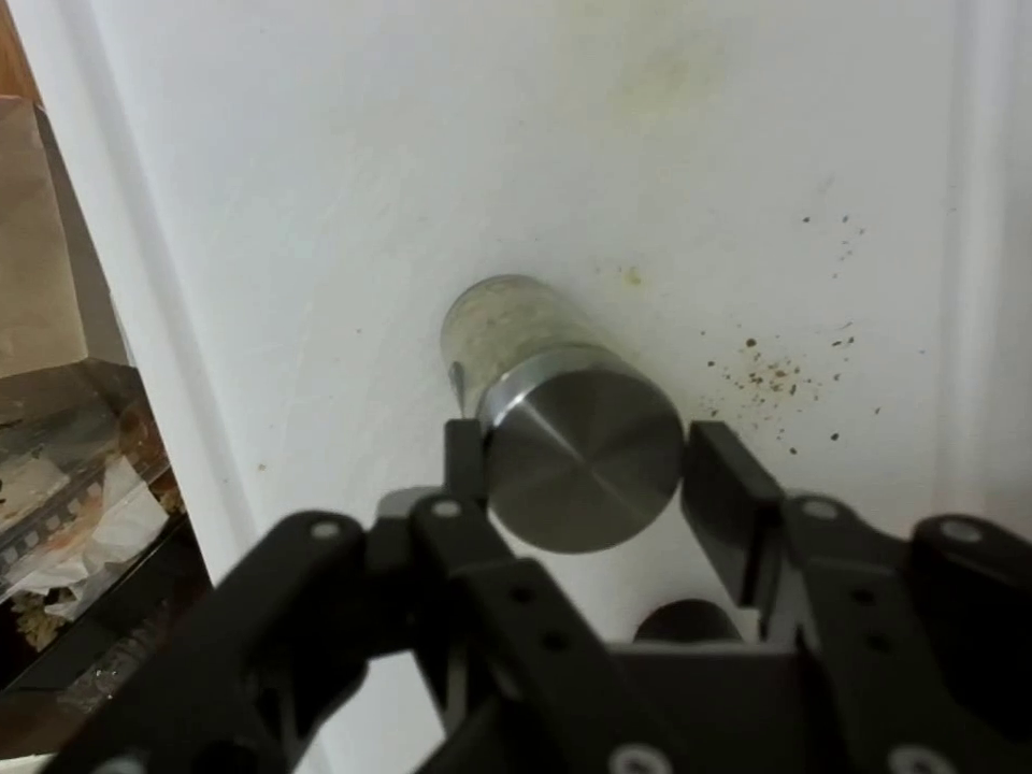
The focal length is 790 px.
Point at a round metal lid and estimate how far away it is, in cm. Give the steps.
Pixel: (587, 436)
Endpoints: (585, 370), (585, 552)
Apparent span = 552 - 370 = 182 px
Physical span ~ 3.9 cm
Depth = focal length * physical span / apparent span = 790 * 3.9 / 182 = 16.9 cm
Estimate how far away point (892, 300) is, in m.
0.26
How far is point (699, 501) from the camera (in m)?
0.16
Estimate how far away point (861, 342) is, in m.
0.27
